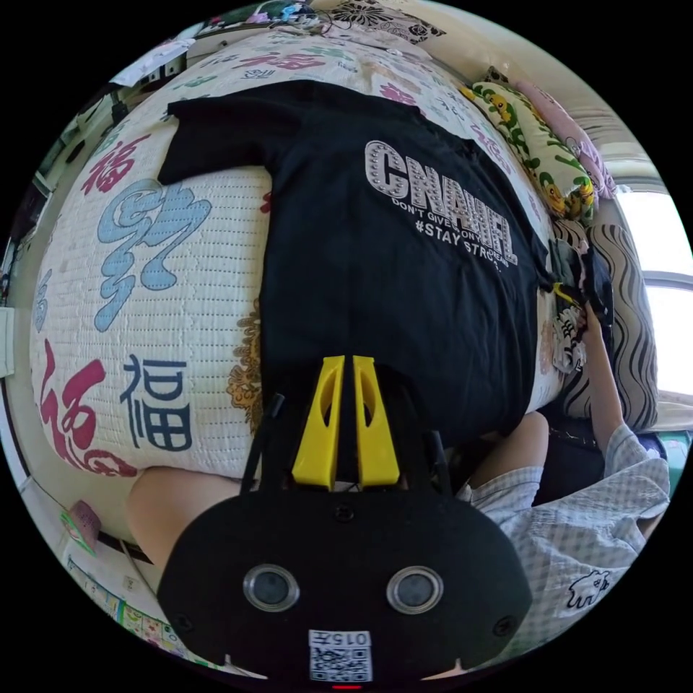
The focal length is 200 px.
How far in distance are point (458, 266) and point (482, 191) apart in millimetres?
240

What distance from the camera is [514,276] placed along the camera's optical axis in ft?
1.059

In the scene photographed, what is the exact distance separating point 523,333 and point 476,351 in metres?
0.194

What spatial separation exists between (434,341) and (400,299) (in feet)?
0.242

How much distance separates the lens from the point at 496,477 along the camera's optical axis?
14.10 inches

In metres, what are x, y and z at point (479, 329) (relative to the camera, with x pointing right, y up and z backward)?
(0.210, 0.038, -0.284)

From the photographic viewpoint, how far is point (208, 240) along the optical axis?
0.153 meters

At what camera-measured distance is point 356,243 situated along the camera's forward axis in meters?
0.205

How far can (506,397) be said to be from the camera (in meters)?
0.347

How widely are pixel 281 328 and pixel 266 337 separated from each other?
0.63 inches

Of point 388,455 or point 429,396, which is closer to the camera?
point 388,455

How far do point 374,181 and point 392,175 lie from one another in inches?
1.57

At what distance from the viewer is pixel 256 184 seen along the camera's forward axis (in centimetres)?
16.2

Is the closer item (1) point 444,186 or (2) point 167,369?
(2) point 167,369

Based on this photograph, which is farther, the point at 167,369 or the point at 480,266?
the point at 480,266

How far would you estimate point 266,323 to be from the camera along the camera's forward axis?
0.572 ft

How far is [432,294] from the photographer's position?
9.68 inches

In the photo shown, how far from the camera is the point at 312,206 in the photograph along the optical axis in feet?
0.590

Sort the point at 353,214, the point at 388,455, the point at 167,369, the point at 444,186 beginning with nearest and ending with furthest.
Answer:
the point at 388,455
the point at 167,369
the point at 353,214
the point at 444,186

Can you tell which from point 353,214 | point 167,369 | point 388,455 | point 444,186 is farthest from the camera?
point 444,186

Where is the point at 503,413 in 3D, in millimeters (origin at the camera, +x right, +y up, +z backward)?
(342, -132, -359)

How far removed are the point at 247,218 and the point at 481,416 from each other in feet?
1.518

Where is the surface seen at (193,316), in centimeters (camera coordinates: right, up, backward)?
(-14.3, 3.4, -15.4)
